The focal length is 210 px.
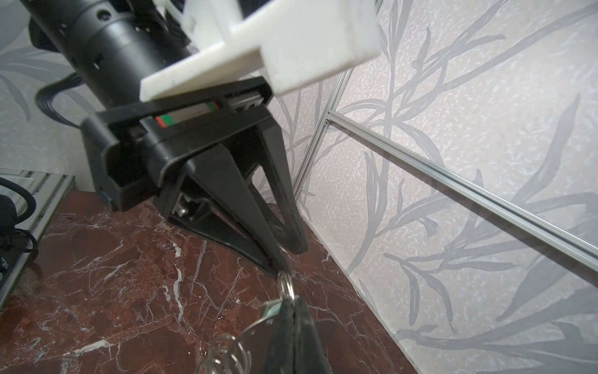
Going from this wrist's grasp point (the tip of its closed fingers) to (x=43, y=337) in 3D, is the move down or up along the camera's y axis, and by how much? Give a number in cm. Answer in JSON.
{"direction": "down", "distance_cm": 15.0}

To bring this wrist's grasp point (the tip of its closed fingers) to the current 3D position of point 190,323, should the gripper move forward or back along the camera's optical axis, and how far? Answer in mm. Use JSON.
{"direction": "forward", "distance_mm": 294}

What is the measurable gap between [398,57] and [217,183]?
736 millimetres

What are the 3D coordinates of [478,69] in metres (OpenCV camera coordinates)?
(0.423, -0.252, 0.474)

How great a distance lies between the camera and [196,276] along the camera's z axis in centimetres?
47.2

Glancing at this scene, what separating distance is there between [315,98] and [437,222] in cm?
55.1

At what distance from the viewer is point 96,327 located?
0.33m

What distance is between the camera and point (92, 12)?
0.10 m

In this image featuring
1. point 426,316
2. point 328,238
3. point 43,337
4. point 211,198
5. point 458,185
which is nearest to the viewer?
point 211,198

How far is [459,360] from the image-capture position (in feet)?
1.51

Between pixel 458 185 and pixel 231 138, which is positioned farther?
pixel 458 185

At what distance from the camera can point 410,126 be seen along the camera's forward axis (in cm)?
58.6

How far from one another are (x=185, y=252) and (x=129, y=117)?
50.3 cm

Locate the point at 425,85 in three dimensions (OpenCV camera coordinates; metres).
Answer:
(0.360, -0.259, 0.562)

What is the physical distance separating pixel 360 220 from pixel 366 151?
21.3 cm

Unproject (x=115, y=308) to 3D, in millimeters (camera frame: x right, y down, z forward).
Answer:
(-305, 194, 363)

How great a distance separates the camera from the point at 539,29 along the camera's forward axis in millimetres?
404

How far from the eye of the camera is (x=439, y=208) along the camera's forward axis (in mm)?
516

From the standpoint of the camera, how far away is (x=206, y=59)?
6.8 centimetres

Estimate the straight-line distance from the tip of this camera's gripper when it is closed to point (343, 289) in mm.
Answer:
592

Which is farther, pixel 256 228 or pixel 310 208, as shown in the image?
pixel 310 208

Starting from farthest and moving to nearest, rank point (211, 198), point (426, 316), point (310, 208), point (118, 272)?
point (310, 208)
point (426, 316)
point (118, 272)
point (211, 198)

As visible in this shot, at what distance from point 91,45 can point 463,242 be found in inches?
25.06

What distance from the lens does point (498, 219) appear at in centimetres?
43.0

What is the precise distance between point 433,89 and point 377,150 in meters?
0.20

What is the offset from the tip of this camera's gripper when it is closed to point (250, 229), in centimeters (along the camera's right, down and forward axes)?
(-2.0, -3.1, 1.3)

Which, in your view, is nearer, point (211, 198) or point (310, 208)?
point (211, 198)
